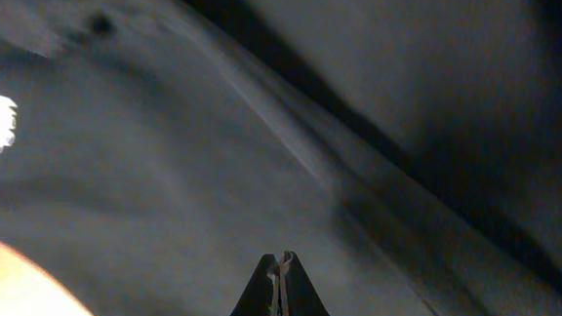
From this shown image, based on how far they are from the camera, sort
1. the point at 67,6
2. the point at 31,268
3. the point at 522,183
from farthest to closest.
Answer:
the point at 31,268 > the point at 67,6 > the point at 522,183

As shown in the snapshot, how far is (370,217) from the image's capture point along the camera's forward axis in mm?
131

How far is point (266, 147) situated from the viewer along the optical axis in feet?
0.455

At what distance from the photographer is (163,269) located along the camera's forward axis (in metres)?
0.157

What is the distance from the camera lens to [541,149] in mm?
115

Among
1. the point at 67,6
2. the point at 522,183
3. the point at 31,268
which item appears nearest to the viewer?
the point at 522,183

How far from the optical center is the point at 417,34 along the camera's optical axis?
0.122 m

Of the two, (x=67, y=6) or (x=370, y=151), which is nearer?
(x=370, y=151)

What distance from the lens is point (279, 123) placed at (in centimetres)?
13.5

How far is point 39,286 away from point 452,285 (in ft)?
0.703

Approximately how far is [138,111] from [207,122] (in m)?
0.036

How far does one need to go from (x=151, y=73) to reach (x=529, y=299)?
184 mm

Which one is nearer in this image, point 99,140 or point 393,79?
point 393,79

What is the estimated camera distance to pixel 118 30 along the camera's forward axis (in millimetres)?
149

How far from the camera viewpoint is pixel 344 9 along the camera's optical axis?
0.127 metres

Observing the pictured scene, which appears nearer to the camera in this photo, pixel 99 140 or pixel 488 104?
pixel 488 104

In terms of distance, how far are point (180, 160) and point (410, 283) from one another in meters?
0.114

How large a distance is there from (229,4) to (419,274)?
13.8cm

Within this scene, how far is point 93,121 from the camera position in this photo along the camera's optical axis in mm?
157

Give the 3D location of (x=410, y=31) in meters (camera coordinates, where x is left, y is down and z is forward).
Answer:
(-0.050, -0.049, 0.122)

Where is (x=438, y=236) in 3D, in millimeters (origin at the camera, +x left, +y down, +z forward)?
(-62, 31, 125)

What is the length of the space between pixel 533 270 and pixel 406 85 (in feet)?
0.280

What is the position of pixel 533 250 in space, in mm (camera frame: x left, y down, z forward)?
(-95, 35, 119)
